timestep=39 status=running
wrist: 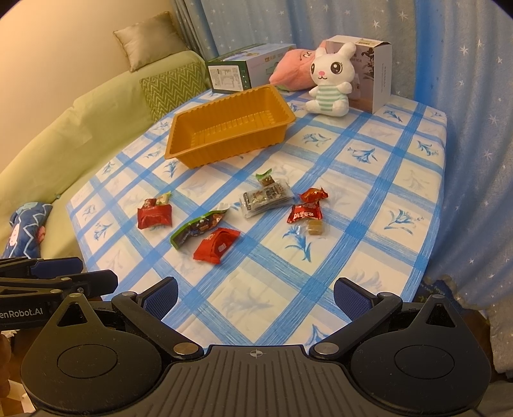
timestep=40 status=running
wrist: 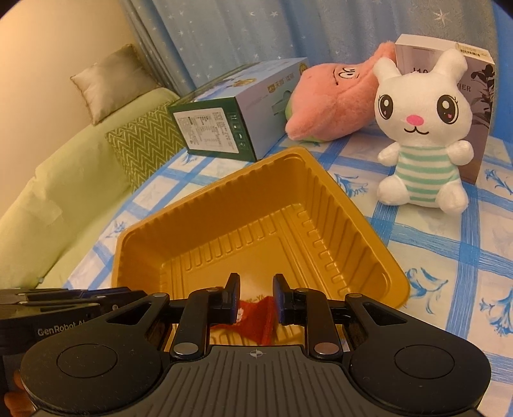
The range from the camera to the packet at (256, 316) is 0.211 metres.
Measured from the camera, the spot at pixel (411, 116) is 0.191 metres away.
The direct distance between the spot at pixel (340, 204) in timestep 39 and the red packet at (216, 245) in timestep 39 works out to 0.203 metres.
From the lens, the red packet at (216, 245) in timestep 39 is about 0.340 metres away.
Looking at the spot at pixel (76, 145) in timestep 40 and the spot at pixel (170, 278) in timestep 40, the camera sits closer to the spot at pixel (170, 278) in timestep 40.
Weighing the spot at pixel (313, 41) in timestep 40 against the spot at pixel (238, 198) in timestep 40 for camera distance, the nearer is the spot at pixel (238, 198) in timestep 40.
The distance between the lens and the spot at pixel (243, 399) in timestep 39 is 0.040 metres.
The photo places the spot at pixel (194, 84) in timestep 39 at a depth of 1.309 metres.
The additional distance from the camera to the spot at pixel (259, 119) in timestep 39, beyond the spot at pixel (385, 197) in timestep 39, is 0.215 metres.
